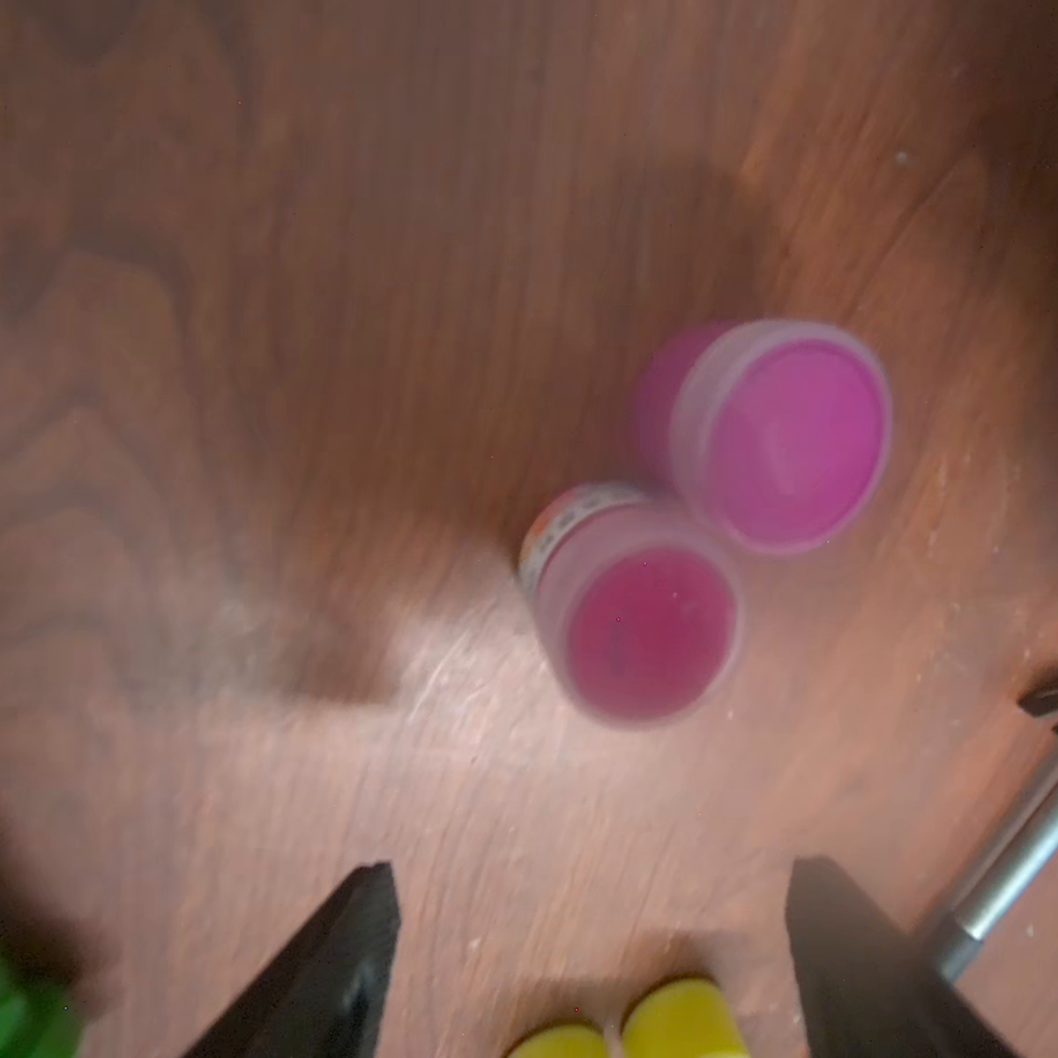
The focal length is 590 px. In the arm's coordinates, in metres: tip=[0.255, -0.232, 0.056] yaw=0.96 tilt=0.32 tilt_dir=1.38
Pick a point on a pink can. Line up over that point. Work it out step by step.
Pink can: at (765, 398)
Going straight down, the gripper lands at: (544, 724)
Error right in the picture ~ 0.028 m
Error up in the picture ~ 0.070 m
Picture right, in the arm's axes = (cos(yaw), sin(yaw)) = (cos(0.96), sin(0.96)) = (0.574, 0.819)
Picture up, in the arm's axes = (-sin(yaw), cos(yaw)) = (-0.819, 0.574)
Move = error right * picture right + error up * picture up = 0.028 * (0.574, 0.819) + 0.070 * (-0.819, 0.574) = (-0.041, 0.063) m
Goal = tip + move = (0.255, -0.232) + (-0.041, 0.063) = (0.214, -0.169) m
Distance to move = sqrt((-0.041)**2 + 0.063**2) = 0.075 m
Lined up already (within 0.02 m)? 0.075 >= 0.02, so no
